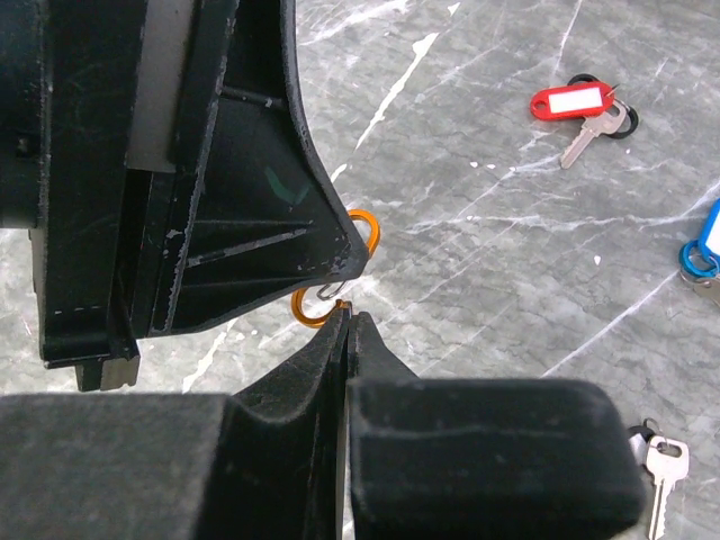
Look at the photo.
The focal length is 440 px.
<question>distance camera pixel (x=27, y=250)
Report lengths in millimeters. Number only.</question>
<answer>273</answer>
<question>How far does the camera sit from pixel (x=619, y=171)? Report lengths in millimeters. Number only.</question>
<answer>273</answer>
<question>What's the straight distance from pixel (x=192, y=99) over to pixel (x=27, y=250)? Report lengths in millimeters. Number only.</question>
<answer>274</answer>
<question>What's the distance to pixel (x=192, y=99) from the camera position? Report lengths in millimeters. Number only.</question>
<answer>70</answer>
